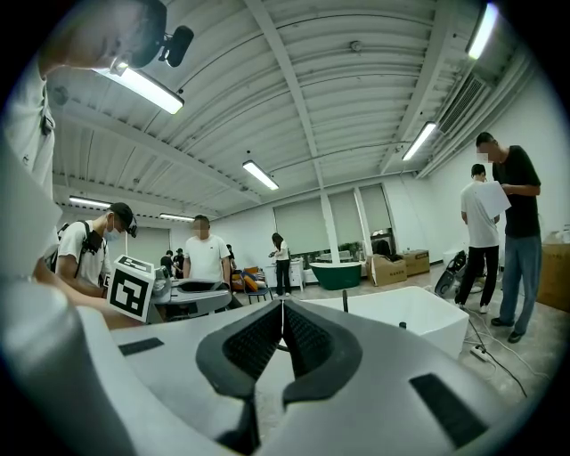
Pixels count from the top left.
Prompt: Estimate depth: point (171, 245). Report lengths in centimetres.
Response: approx. 399.4cm

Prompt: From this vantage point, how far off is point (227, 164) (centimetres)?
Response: approx. 218.2cm

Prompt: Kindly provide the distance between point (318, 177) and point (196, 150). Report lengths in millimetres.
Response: approx. 2494mm

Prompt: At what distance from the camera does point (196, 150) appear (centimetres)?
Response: approx. 164.5cm

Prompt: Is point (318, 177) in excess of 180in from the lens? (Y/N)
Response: N

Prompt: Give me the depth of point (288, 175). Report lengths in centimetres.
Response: approx. 295.8cm

